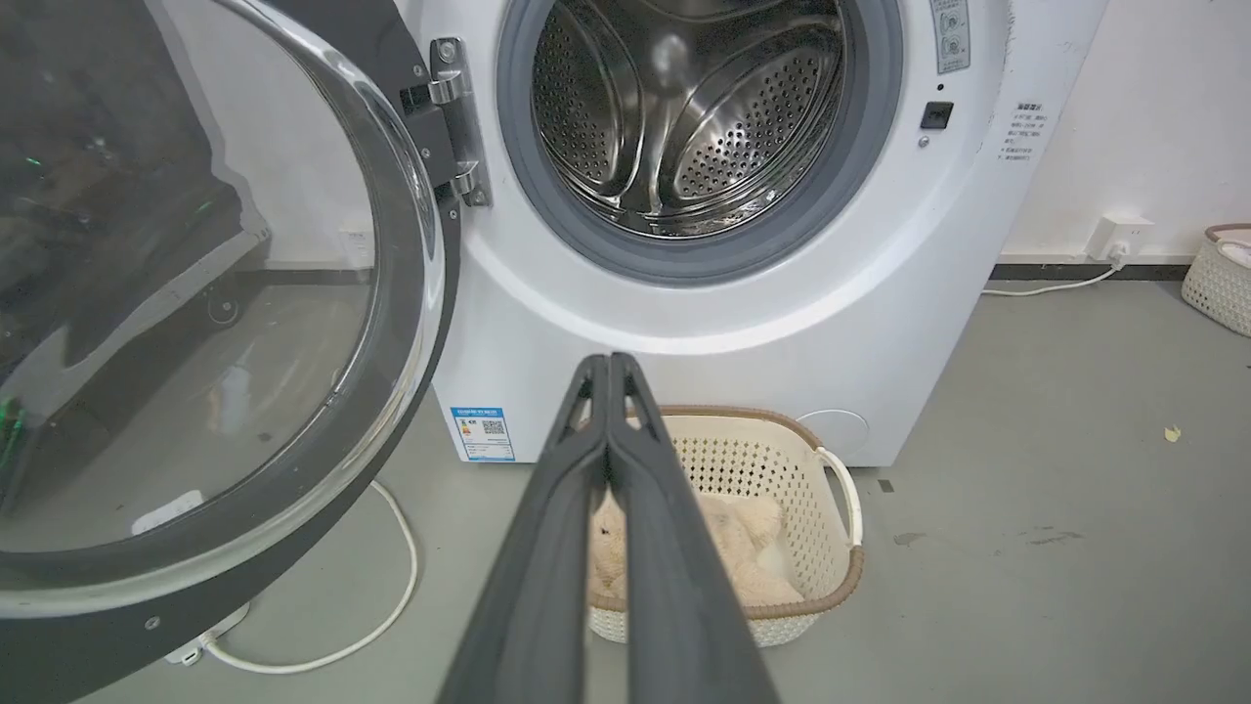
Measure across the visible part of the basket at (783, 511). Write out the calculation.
Real size ≈ 23.6 cm
Edges: (740, 408), (825, 611)
Apparent size = √((825 − 740)² + (611 − 408)²) = 220 px
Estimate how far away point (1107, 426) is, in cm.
72.4
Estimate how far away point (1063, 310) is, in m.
0.970
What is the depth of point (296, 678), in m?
0.504
